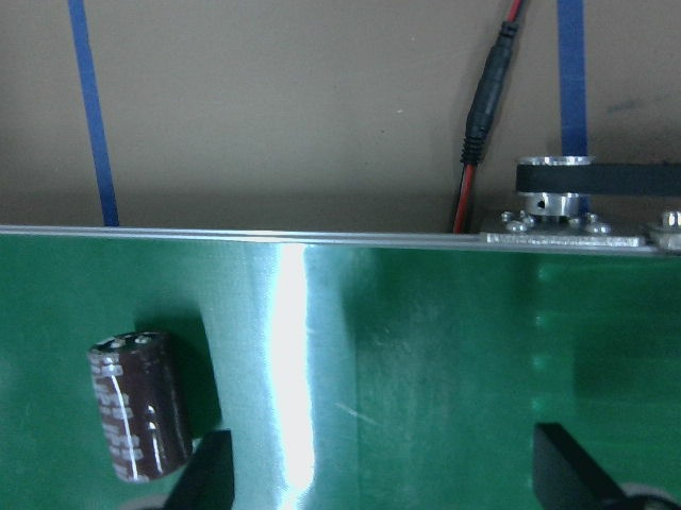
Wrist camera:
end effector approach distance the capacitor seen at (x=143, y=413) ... 0.031 m
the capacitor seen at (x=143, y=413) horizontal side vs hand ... left
